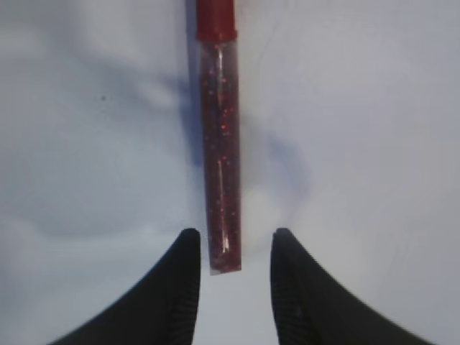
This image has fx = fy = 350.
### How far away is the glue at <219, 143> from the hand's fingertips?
1.5 inches, roughly.

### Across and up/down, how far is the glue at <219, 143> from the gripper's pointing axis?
Shift 0.2 inches to the left and 1.3 inches up.

